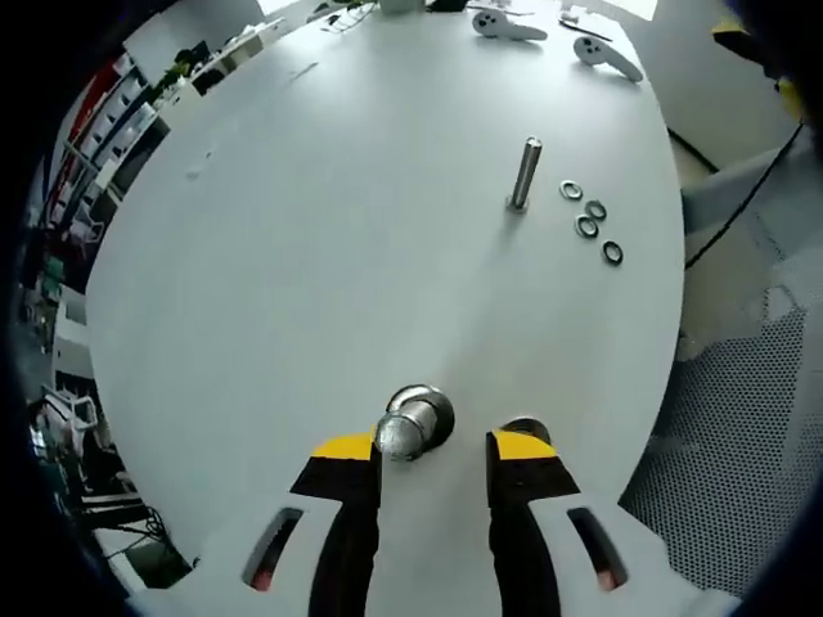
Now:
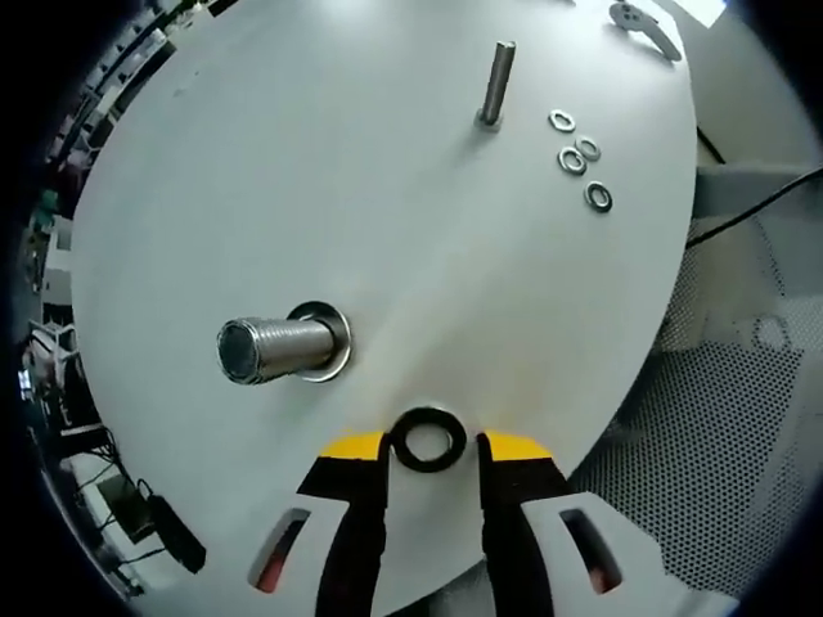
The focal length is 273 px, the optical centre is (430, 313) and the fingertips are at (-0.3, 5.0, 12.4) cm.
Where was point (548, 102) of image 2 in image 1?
[556, 173]
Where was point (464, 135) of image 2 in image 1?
[499, 223]
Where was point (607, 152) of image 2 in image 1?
[610, 208]
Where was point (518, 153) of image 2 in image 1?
[544, 229]
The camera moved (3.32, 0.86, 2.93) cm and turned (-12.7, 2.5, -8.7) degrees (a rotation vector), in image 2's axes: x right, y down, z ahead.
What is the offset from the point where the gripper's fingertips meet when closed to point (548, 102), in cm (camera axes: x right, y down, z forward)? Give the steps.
Same point in image 1: (556, 173)
Lens distortion: too large to triangulate
Depth ≈ 13.2 cm
Right of the camera ≈ 8.1 cm
Down from the camera ≈ -14.5 cm
From the fingertips = (right, down, depth) - fingertips = (8.1, -14.5, 13.2) - (-0.3, 5.0, 12.4) = (8.4, -19.5, 0.8) cm
Between the fingers? no
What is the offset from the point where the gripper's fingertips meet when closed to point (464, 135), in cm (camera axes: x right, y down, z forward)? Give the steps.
Same point in image 1: (499, 223)
Lens distortion: large, but it has little effect on this depth
With the camera's turn undone = (499, 223) rotated by (12.7, -2.5, 8.7) degrees = (512, 163)
Parallax in x = 512 - 464 = 48 px
Pixels from centre = 512 - 430 = 82 px
Depth = (focal length * move right - pixels from centre * move ahead) / parallax = (273 * 3.32 - 82 * 2.93) / 48 = (906.36 - 240.26) / 48 = 666.1 / 48 = 13.9 cm
Right of the camera ≈ 2.1 cm
Down from the camera ≈ -10.8 cm
From the fingertips = (right, down, depth) - fingertips = (2.1, -10.8, 13.9) - (-0.3, 5.0, 12.4) = (2.4, -15.8, 1.5) cm
Between the fingers? no
